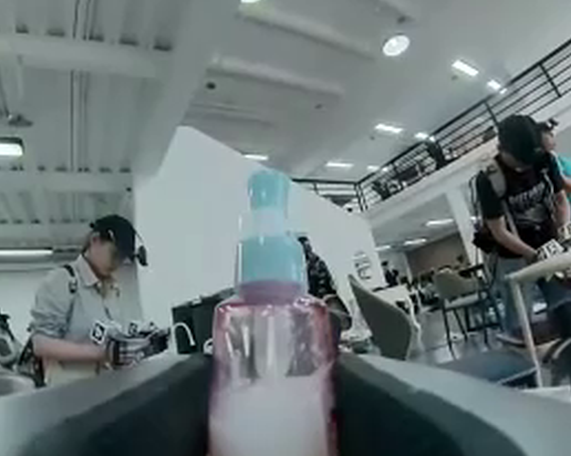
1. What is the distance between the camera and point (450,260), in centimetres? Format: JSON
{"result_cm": 674.3}
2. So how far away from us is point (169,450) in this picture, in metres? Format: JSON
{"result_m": 0.079}
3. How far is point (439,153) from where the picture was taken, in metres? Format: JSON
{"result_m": 6.235}
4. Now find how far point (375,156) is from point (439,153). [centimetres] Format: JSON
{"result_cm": 187.5}
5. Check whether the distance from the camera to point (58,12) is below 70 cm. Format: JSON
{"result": false}
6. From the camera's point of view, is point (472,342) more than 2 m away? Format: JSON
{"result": true}
